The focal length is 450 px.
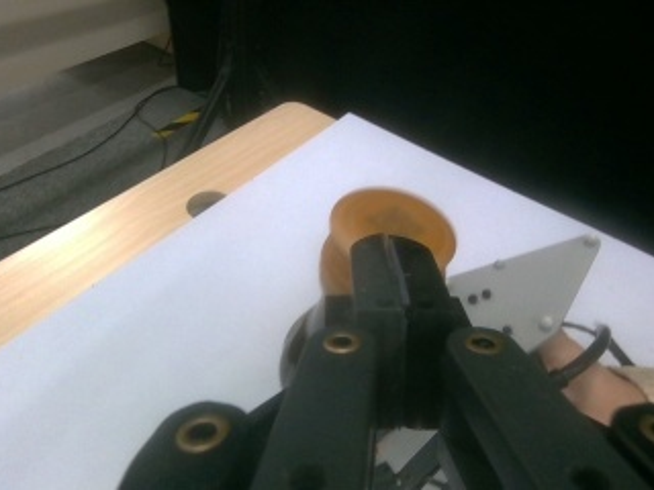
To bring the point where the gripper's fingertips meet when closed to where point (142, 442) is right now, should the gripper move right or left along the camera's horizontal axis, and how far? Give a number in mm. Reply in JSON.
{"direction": "left", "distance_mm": 142}

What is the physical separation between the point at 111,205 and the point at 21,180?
1194 millimetres

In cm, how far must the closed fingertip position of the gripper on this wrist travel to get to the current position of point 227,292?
30.7

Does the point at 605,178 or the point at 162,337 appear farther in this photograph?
the point at 605,178

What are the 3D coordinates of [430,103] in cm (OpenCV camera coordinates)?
(23.2, -31.8, 98.4)

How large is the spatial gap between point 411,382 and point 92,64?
2232 millimetres

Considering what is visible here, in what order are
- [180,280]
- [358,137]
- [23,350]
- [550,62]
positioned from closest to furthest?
1. [23,350]
2. [180,280]
3. [358,137]
4. [550,62]

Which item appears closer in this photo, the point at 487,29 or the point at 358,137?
the point at 358,137

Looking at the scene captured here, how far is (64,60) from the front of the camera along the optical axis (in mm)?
1410

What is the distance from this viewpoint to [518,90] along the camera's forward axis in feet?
2.801

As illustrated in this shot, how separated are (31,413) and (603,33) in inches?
36.02

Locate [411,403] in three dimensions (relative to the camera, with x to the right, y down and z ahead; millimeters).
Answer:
(16, 29, 81)

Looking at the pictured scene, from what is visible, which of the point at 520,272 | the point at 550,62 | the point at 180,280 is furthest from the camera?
the point at 550,62

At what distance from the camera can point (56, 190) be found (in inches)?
55.42

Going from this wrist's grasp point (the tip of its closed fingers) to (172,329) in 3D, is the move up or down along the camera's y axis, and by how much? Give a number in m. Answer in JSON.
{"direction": "down", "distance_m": 0.062}

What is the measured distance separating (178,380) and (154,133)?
59.26 inches

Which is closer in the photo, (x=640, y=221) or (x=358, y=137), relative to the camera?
(x=358, y=137)

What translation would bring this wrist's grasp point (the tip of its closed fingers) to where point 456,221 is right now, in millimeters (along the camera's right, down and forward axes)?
(134, -34, 385)

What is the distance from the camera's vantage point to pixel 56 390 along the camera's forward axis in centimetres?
32.7

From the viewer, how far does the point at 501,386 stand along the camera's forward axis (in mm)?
61

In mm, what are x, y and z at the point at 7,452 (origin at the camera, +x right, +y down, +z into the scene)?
(-210, 137, 297)

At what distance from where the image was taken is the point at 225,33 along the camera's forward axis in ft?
4.251

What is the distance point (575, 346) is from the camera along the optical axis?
0.252 meters

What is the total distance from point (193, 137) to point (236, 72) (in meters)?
0.256

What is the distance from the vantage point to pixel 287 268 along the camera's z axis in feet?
1.399

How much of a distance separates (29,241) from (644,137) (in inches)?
59.13

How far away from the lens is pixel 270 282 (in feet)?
1.353
